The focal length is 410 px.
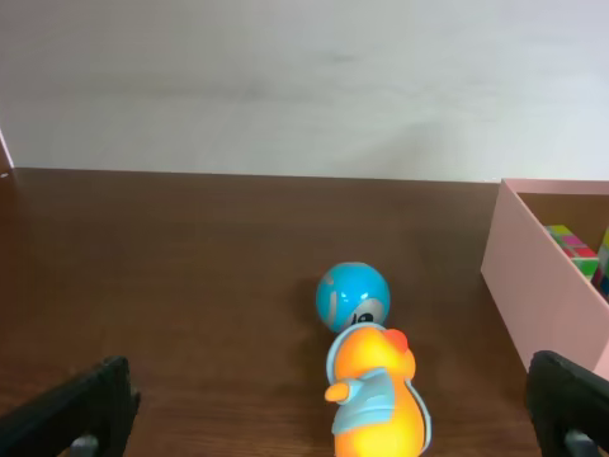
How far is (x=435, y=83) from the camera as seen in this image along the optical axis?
1.798 feet

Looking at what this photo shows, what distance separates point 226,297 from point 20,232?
0.297 m

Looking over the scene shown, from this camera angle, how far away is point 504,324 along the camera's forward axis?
0.346 meters

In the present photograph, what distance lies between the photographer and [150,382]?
1.021 feet

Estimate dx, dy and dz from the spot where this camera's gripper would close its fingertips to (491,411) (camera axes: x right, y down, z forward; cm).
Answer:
(12.3, 9.3, 17.9)

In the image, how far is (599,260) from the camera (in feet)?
1.124

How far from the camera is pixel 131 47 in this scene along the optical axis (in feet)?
1.919

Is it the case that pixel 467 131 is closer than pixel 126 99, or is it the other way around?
pixel 467 131

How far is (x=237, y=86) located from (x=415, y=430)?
19.88 inches

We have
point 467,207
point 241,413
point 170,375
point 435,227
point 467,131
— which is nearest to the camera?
point 241,413

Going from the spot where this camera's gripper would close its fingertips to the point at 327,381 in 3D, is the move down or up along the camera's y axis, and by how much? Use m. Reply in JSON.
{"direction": "down", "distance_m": 0.079}

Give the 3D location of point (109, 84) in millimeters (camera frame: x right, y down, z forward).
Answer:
(-280, -209, 615)

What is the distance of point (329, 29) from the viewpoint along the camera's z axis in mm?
535

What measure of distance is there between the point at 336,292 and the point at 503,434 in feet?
0.483

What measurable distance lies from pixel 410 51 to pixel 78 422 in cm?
55.9

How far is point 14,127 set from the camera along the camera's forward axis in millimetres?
671

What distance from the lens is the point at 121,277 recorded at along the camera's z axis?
0.428 m

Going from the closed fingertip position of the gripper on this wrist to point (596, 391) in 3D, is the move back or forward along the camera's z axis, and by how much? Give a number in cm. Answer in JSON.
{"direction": "back", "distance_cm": 2.7}

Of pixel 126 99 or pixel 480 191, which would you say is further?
pixel 126 99

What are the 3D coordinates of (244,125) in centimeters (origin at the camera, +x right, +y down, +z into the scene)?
(-8.8, -15.3, 61.6)

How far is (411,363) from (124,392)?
21.1 centimetres

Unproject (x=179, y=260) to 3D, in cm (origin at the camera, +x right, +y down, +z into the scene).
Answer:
(-13.2, 3.4, 44.9)

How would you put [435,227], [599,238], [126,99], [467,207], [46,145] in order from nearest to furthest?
[599,238] < [435,227] < [467,207] < [126,99] < [46,145]

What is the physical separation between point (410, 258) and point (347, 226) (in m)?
0.094

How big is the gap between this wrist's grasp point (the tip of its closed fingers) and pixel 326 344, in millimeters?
248

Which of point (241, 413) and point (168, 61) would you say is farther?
point (168, 61)

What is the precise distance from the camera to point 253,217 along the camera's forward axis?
0.527 m
